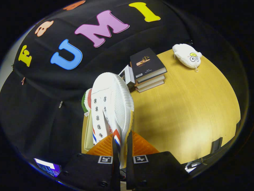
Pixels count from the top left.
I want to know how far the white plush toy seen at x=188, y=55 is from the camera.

Looking through the camera, the white plush toy seen at x=188, y=55 is about 13.0 in away.

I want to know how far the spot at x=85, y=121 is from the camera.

Looking through the camera, the spot at x=85, y=121 is about 29.1 in away.

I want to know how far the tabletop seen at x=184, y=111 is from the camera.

Looking through the camera, the tabletop seen at x=184, y=111 is about 12.6 in away.

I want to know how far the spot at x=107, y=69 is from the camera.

Looking through the camera, the spot at x=107, y=69 is about 32.0 in away.

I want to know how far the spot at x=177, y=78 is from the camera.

Looking through the camera, the spot at x=177, y=78 is about 16.6 in away.

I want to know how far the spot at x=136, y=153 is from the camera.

Looking through the camera, the spot at x=136, y=153 is about 2.9 in away.

